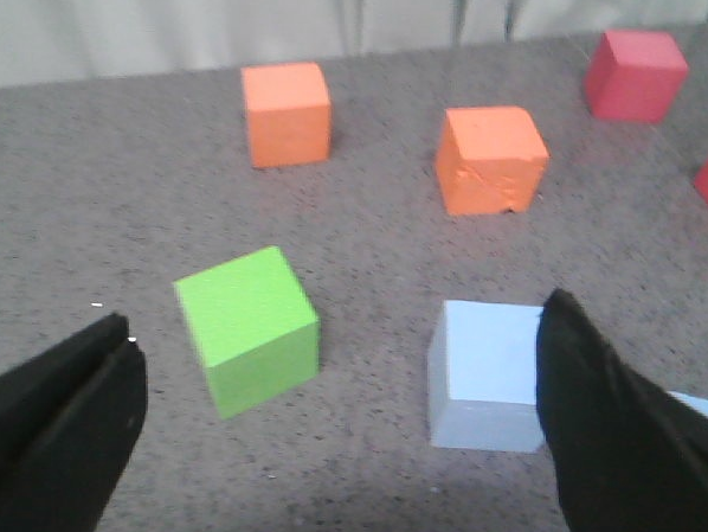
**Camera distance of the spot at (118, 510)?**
0.309 m

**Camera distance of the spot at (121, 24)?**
0.518 m

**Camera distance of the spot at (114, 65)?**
0.546 m

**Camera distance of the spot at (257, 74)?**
0.456 m

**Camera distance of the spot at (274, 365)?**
0.322 m

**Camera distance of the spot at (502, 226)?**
0.441 m

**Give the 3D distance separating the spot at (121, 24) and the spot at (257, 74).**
0.160 m

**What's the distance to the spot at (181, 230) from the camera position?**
0.427 m

